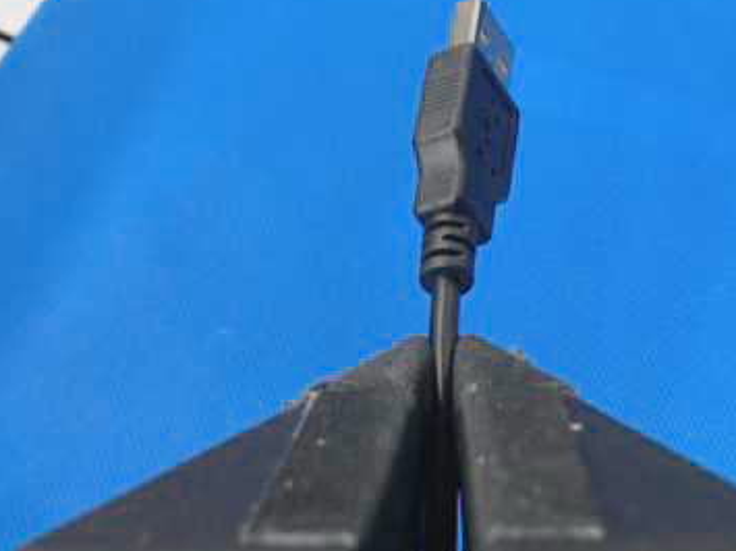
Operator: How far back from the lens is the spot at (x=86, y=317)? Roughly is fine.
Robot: ~0.29 metres.
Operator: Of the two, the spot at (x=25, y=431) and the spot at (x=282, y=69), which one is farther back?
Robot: The spot at (x=282, y=69).
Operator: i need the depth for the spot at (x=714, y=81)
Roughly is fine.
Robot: ~0.31 metres.
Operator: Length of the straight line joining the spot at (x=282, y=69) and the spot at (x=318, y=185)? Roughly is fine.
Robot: ~0.03 metres.
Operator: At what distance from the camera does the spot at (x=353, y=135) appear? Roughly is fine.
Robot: ~0.31 metres.
